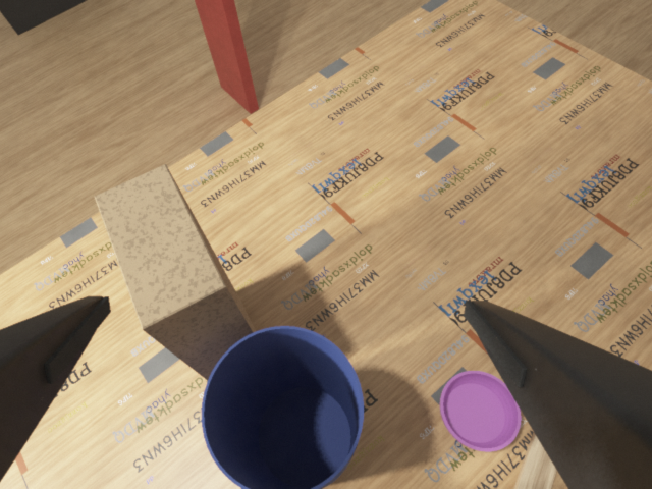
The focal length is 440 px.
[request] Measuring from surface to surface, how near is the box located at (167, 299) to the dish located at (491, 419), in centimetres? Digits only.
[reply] 14
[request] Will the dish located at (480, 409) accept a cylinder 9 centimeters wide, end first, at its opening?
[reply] no
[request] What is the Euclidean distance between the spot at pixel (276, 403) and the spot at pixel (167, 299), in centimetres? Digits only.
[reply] 20
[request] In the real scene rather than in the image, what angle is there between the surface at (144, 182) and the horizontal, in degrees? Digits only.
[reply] 0
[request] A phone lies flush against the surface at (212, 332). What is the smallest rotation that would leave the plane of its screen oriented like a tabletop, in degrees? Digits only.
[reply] 90
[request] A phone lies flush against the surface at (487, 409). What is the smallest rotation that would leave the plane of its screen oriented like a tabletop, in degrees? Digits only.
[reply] 0
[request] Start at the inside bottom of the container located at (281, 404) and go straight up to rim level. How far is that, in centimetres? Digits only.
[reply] 16
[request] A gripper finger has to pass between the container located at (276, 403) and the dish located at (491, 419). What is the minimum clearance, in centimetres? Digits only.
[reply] 7
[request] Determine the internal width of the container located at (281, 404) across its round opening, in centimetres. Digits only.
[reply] 8
